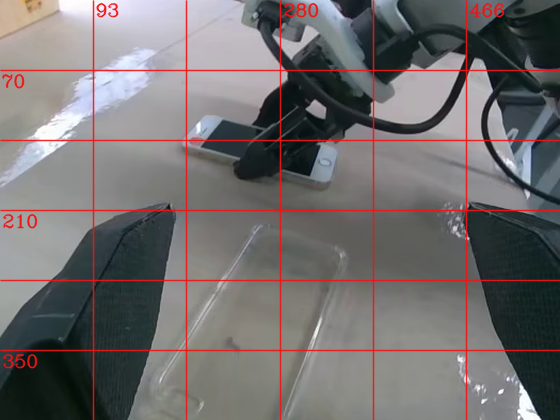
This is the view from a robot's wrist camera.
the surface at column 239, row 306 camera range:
225 millimetres
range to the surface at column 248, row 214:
280 millimetres
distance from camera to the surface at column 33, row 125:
326 millimetres
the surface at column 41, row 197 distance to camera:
266 millimetres
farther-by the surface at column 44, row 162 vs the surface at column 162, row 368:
100 millimetres
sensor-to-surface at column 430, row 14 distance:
224 millimetres
